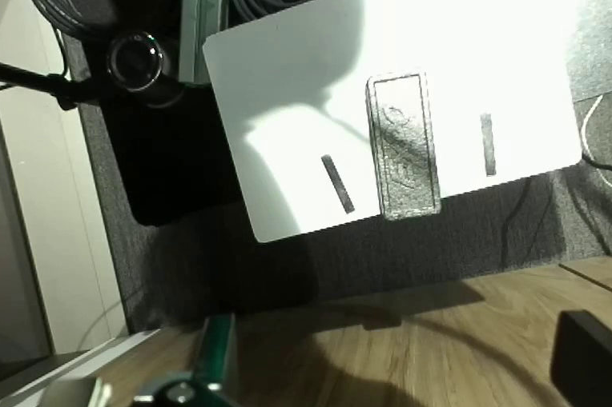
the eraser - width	5.1 cm
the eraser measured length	12.2 cm
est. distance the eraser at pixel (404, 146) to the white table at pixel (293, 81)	12.5 cm
